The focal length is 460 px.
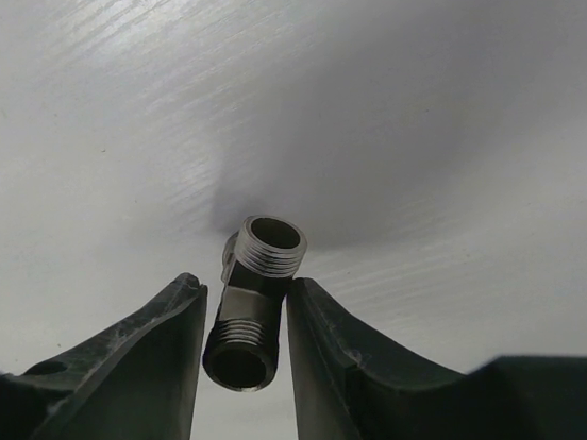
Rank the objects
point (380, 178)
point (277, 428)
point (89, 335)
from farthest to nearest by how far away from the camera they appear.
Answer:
point (277, 428)
point (89, 335)
point (380, 178)

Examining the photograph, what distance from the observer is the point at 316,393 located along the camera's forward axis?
8.3cm

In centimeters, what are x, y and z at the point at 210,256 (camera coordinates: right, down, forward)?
(-3.1, 1.4, 16.7)

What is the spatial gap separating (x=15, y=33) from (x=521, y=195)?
16.2 cm

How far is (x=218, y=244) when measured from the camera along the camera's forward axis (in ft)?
0.539

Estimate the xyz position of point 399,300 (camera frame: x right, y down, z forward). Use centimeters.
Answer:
(3.9, 3.0, 17.2)

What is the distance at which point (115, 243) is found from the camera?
0.550 feet

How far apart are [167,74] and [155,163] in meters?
0.030

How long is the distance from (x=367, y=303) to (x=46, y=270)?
12.8 centimetres

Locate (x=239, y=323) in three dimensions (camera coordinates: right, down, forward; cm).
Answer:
(-1.5, 2.8, 12.4)

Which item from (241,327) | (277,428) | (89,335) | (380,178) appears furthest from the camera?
(277,428)

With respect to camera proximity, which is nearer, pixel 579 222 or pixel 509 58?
pixel 509 58

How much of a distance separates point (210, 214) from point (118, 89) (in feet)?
0.164

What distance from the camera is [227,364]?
121mm

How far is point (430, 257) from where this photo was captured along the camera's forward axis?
0.531 feet

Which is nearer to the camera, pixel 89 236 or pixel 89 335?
pixel 89 236

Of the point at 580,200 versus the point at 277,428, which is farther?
the point at 277,428

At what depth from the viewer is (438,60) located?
128 millimetres

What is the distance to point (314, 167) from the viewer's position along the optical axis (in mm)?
146

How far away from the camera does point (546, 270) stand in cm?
16.2

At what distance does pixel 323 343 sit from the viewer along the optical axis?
0.288ft

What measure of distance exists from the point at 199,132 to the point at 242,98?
1.8 centimetres

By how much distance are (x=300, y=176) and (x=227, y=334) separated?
0.183ft
